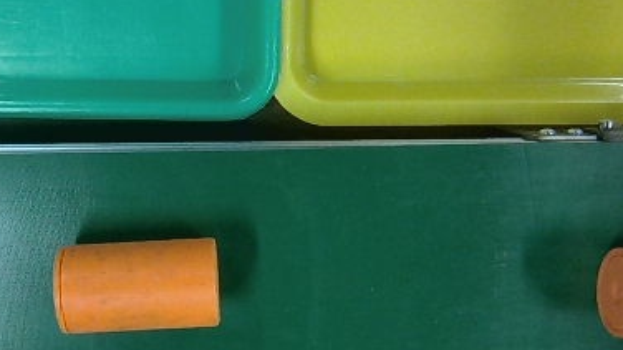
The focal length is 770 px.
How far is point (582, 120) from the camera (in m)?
0.437
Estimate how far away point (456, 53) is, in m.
0.456
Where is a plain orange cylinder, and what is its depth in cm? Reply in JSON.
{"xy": [125, 286], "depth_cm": 38.6}
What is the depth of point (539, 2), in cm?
45.1
